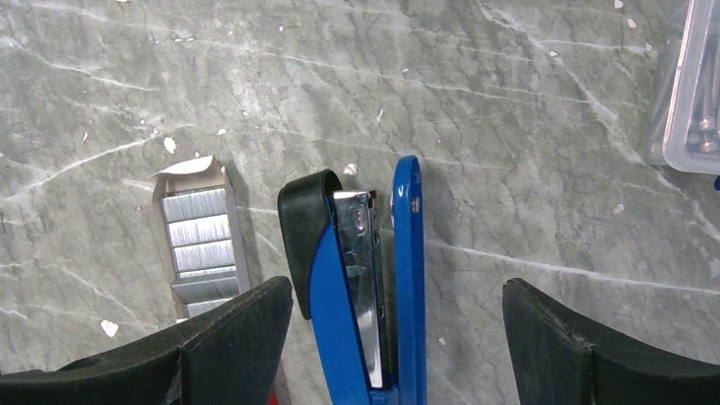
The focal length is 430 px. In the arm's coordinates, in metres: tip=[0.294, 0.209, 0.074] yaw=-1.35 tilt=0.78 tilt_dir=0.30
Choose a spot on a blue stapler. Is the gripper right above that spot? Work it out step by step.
Blue stapler: at (368, 334)
Spot straight below the gripper: (405, 272)
Error right in the picture: about -0.018 m
Error up in the picture: about -0.032 m
Picture right, in the arm's axes = (cos(yaw), sin(yaw)) = (cos(-1.35), sin(-1.35)) = (0.219, -0.976)
Picture up, in the arm's axes = (-sin(yaw), cos(yaw)) = (0.976, 0.219)
Move = error right * picture right + error up * picture up = -0.018 * (0.219, -0.976) + (-0.032) * (0.976, 0.219) = (-0.035, 0.011) m
New position = tip + move = (0.294, 0.209) + (-0.035, 0.011) = (0.259, 0.220) m
Length of the move = sqrt((-0.035)^2 + 0.011^2) = 0.037 m
Lined up (within 0.02 m)? 0.037 >= 0.02, so no
